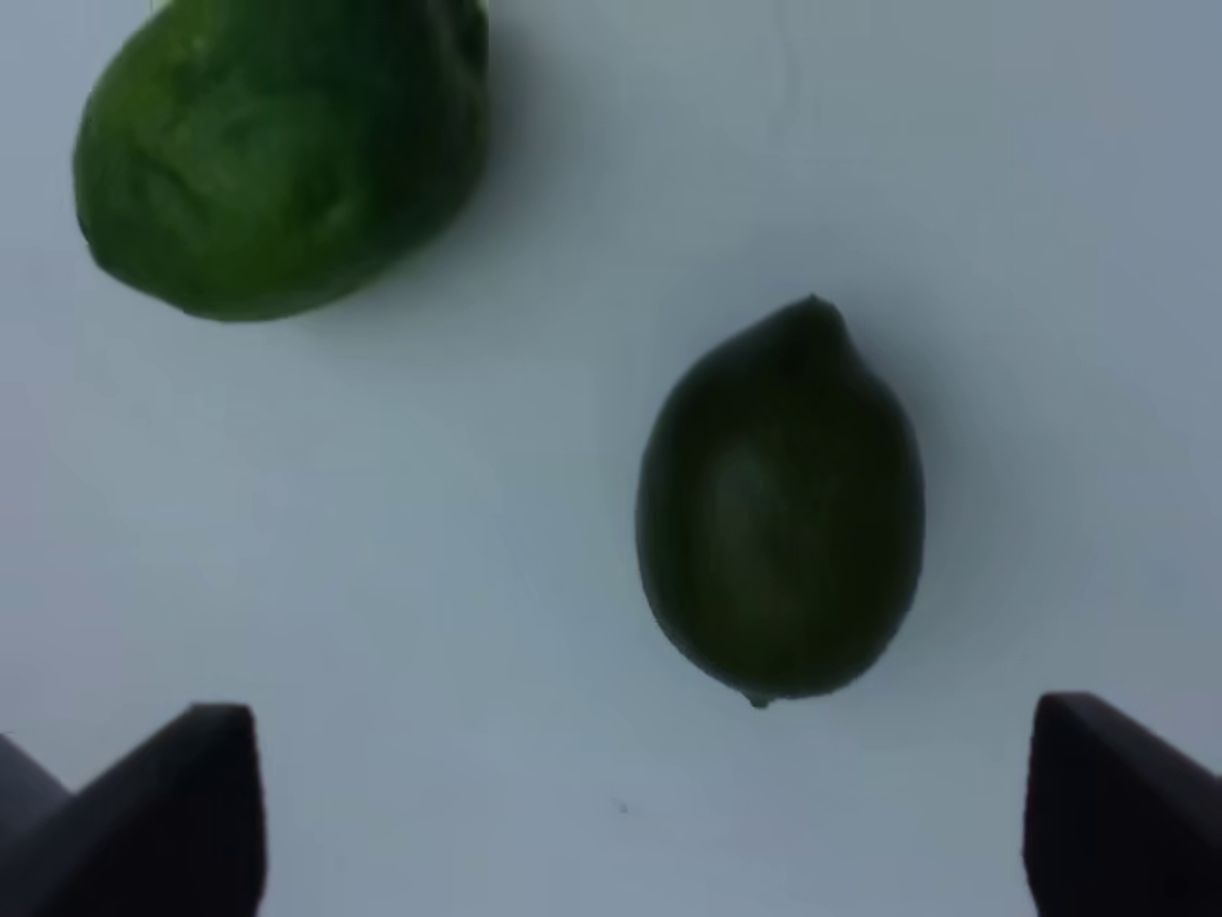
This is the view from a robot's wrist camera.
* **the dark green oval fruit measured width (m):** 0.062
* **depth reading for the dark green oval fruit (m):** 0.214
